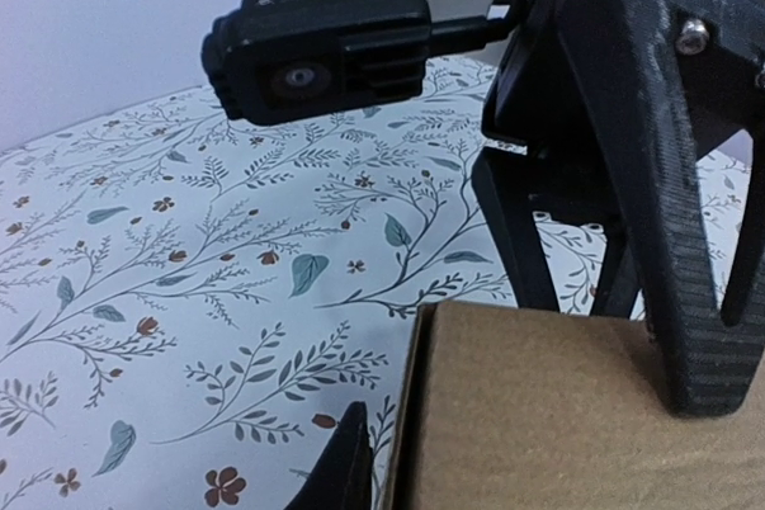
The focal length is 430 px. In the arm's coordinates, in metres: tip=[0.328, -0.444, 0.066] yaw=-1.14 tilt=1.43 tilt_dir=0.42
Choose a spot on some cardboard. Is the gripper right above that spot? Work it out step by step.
Cardboard: at (533, 409)
Spot straight below the gripper: (402, 422)
Gap right in the image ≈ 0.017 m
Gap up in the image ≈ -0.018 m (as if seen from straight overhead; perspective puts the point's pixel above the landing spot)
Image right, in the arm's axes = (cos(yaw), sin(yaw)) = (cos(-1.14), sin(-1.14)) = (0.418, -0.909)
Image up, in the arm's axes = (-sin(yaw), cos(yaw)) = (0.909, 0.418)
Move = gap right × image right + gap up × image up = 0.017 × (0.418, -0.909) + (-0.018) × (0.909, 0.418) = (-0.009, -0.023) m
Goal = tip + move = (0.328, -0.444) + (-0.009, -0.023) = (0.319, -0.467) m
Distance to move = √((-0.009)² + (-0.023)²) = 0.025 m
Lined up (within 0.02 m)? 0.025 ≥ 0.02, so no
